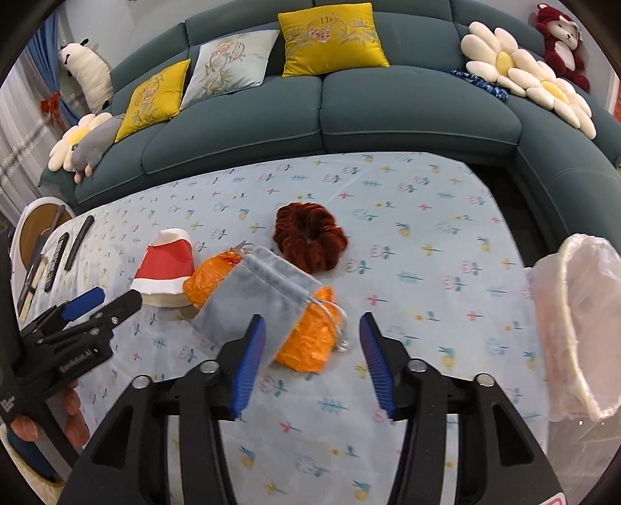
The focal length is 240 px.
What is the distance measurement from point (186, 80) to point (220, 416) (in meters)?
1.38

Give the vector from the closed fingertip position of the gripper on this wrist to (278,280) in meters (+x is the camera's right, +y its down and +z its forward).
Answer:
(-0.027, -0.022, 0.057)

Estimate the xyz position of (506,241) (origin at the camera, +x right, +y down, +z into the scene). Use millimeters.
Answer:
(229, -24, 214)

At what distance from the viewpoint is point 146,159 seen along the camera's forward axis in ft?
2.34

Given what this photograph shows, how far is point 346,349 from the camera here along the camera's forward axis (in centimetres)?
19.1

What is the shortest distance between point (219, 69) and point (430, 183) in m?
0.97

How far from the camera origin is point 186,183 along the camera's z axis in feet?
1.23

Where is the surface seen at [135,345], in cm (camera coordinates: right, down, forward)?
(-21.2, 10.1, 22.0)

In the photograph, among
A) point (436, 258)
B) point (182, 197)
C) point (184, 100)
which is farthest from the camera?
point (184, 100)

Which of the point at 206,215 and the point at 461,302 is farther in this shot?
the point at 206,215

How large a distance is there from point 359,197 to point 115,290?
1.226 ft

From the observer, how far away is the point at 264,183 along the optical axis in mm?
326

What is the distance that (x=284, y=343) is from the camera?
17.4 centimetres

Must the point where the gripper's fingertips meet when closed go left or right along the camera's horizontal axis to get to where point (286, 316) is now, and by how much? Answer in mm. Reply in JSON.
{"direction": "left", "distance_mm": 20}

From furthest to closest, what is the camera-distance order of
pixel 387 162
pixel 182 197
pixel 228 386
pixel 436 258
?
pixel 182 197 → pixel 387 162 → pixel 436 258 → pixel 228 386

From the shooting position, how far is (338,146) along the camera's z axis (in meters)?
0.66

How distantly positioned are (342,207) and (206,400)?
249mm

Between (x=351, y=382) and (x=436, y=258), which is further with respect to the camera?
(x=436, y=258)

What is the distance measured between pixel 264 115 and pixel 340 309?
2.183 feet

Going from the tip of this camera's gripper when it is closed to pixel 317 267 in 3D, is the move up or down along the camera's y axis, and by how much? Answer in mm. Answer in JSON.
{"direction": "up", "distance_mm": 31}

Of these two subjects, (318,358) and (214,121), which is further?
(214,121)

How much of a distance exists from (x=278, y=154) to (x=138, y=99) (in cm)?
93.9

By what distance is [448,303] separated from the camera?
194mm

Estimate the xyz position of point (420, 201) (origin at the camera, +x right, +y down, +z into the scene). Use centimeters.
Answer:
(13.0, -7.2, 26.3)

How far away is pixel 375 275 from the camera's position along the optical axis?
22.3cm

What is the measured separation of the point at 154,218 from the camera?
13.27 inches

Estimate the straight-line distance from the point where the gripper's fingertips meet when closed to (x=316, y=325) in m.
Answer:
0.05
